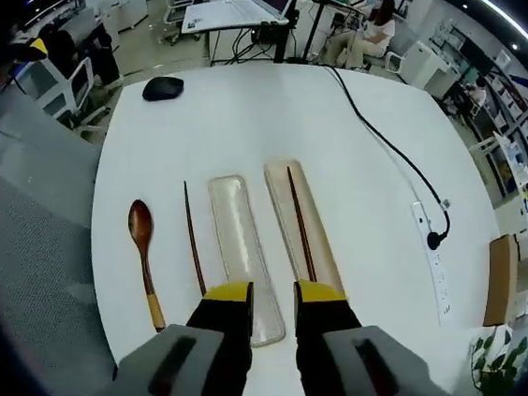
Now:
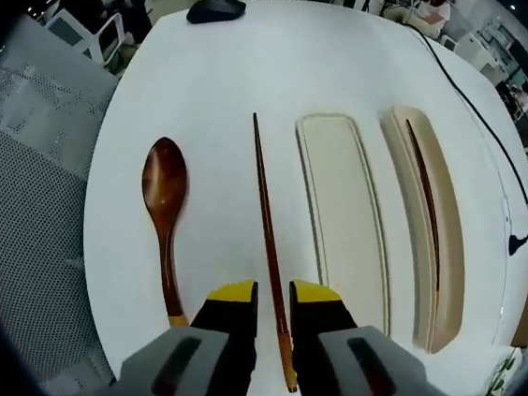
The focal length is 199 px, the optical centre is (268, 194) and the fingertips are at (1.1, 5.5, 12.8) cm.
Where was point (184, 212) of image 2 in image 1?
[152, 240]
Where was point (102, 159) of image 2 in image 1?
[98, 212]
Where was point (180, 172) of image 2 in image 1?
[148, 218]
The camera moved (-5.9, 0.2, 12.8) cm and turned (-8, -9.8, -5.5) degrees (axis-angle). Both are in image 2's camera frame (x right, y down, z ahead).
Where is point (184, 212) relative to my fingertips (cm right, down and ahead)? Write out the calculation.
Match in image 1: (152, 240)
Lens distortion: too large to triangulate
Estimated depth ≈ 13.8 cm
Right of the camera ≈ -6.3 cm
Down from the camera ≈ 1.3 cm
Offset = (right, down, depth) − fingertips = (-6.3, 1.3, 13.8) − (1.1, 5.5, 12.8) = (-7.4, -4.2, 1.0) cm
Would closing now pinch that exact spot? no
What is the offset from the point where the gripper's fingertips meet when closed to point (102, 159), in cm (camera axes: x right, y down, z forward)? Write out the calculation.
Match in image 1: (98, 212)
Lens distortion: too large to triangulate
Estimated depth ≈ 14.8 cm
Right of the camera ≈ -17.1 cm
Down from the camera ≈ -3.5 cm
Offset = (right, down, depth) − fingertips = (-17.1, -3.5, 14.8) − (1.1, 5.5, 12.8) = (-18.2, -9.0, 2.0) cm
Would closing now pinch that exact spot? no
